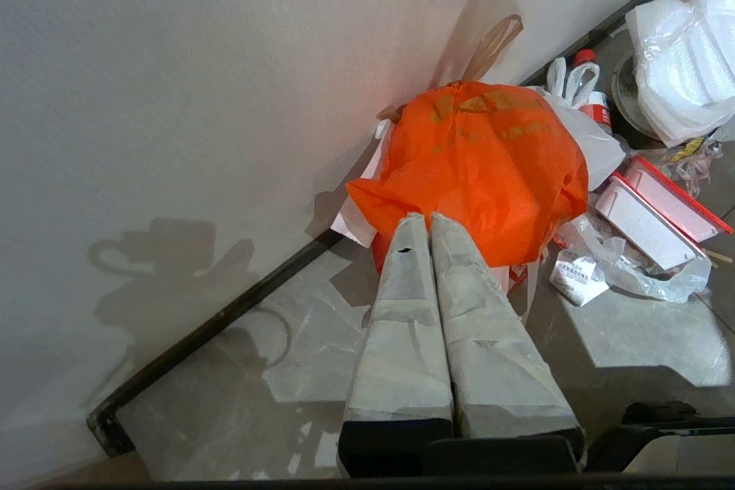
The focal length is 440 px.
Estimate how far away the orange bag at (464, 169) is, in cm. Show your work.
Physical size ≈ 19.4 cm
Opposite edges: (404, 110), (542, 246)
Size in pixels = √((542 - 404)² + (246 - 110)²) = 194 px
Depth = focal length × physical size / size in pixels = 440 × 19.4 / 194 = 44.0 cm
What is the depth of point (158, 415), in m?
0.66
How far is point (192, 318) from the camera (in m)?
0.60
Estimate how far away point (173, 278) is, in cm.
48.0
